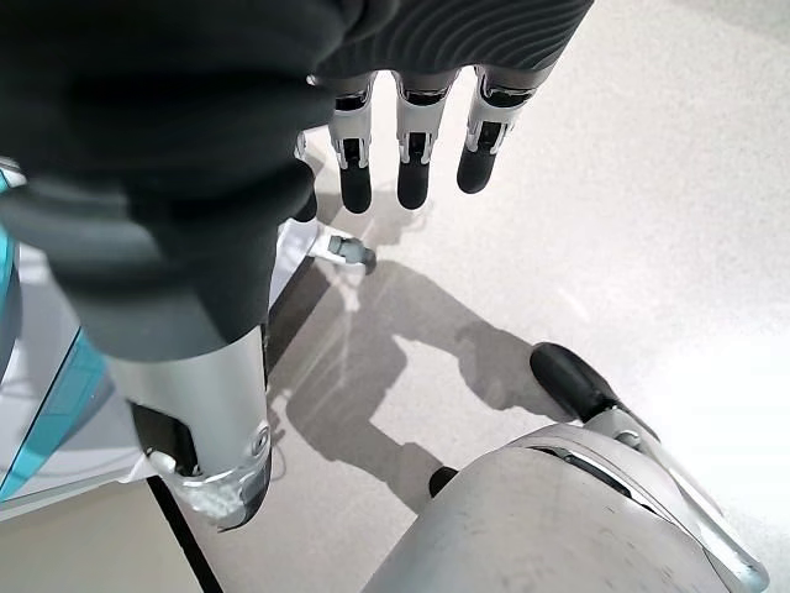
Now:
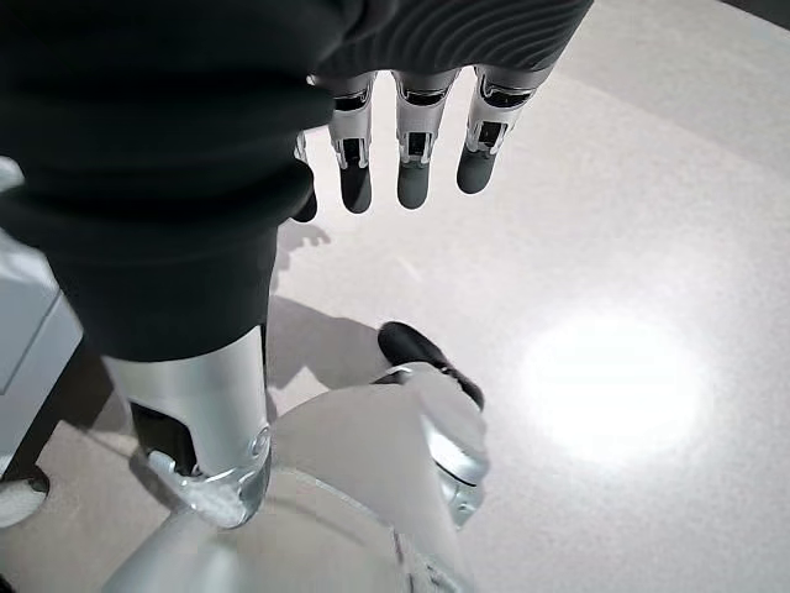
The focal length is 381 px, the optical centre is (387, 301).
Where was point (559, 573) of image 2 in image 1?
out of view
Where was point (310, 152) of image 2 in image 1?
hidden
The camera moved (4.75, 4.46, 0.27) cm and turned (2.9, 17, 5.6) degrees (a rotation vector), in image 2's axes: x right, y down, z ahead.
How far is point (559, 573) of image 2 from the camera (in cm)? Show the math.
Match in image 1: out of view, so can't triangulate
Depth by eye: about 57.1 cm
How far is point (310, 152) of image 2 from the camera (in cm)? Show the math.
Match in image 1: hidden, so can't triangulate
Depth by eye: about 73.1 cm
